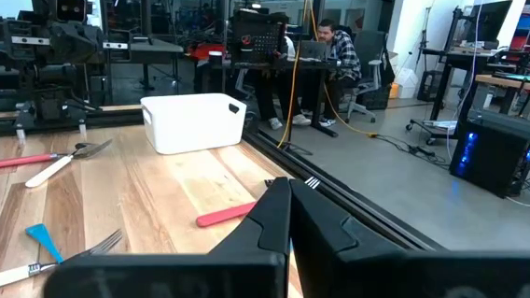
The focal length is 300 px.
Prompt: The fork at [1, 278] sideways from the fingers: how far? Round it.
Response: For the fork at [1, 278]: 25 cm to the left.

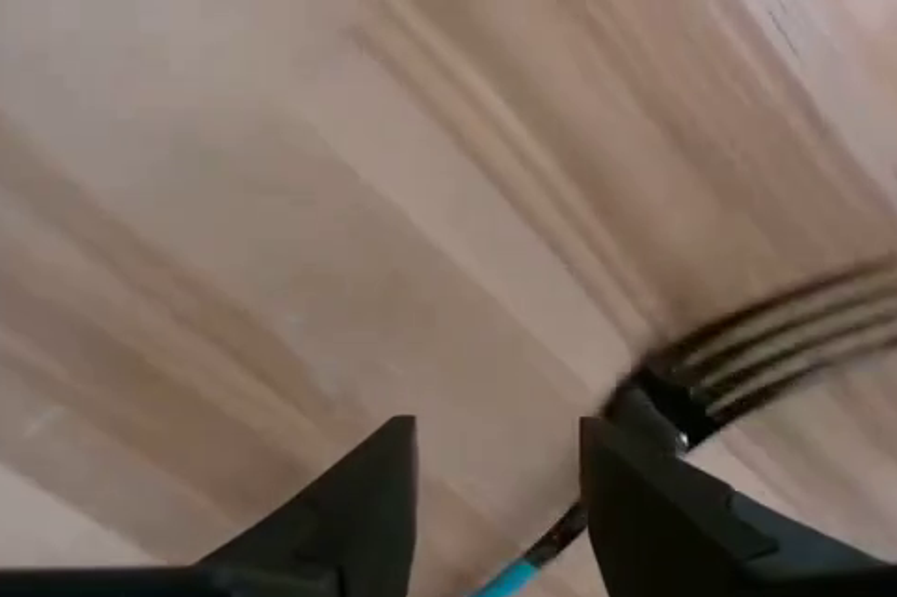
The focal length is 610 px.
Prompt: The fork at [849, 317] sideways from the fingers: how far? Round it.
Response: For the fork at [849, 317]: 8 cm to the right.

